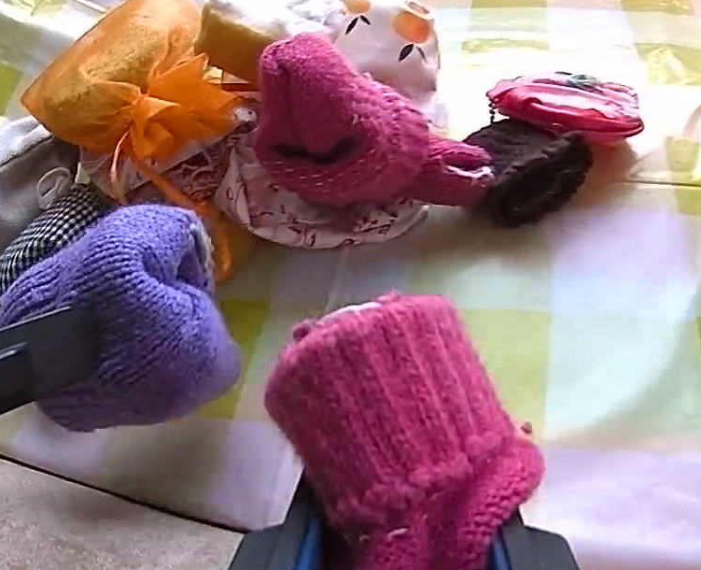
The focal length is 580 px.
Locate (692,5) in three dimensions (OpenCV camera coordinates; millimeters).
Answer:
(245, -216, 336)

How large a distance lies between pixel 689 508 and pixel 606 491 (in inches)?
1.09

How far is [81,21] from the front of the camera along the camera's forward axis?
1.517ft

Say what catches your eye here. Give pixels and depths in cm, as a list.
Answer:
- magenta knitted sock (403,448): 9.0 cm
- small pink purse (562,98): 22.7 cm

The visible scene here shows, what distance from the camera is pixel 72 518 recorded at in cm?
19.5

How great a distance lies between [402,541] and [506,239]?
0.163 metres

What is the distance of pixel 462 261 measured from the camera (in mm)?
227

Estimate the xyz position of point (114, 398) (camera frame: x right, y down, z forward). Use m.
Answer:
(-0.066, 0.030, 0.148)

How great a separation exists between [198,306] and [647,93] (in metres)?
0.260

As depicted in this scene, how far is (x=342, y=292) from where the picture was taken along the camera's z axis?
23.0 centimetres

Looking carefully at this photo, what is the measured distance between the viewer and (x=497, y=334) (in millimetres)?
201

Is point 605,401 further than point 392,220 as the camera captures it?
No

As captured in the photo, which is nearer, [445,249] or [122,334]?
[122,334]

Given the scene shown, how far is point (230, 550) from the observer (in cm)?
17.2

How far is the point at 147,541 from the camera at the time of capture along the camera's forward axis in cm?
18.2

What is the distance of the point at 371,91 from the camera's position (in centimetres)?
19.8

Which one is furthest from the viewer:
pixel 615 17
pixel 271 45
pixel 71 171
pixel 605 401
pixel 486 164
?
pixel 615 17

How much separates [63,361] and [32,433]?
0.133 m
